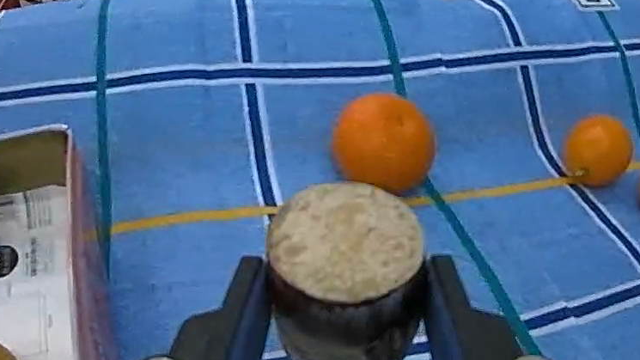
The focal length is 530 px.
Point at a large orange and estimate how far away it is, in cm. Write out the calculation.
Pixel: (383, 142)
Endpoints: (334, 125), (435, 156)
Size in pixels = √((435 − 334)² + (156 − 125)²) = 106 px
Real size ≈ 4.9 cm
Distance from the camera = focal length × real size / size in pixels = 530 × 4.9 / 106 = 24.5 cm
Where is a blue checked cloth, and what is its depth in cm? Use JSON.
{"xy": [622, 353], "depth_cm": 17.4}
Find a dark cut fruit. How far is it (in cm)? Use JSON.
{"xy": [346, 282], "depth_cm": 10.4}
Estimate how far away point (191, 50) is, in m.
0.266
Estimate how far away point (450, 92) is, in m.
0.282
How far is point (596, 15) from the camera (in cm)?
31.6
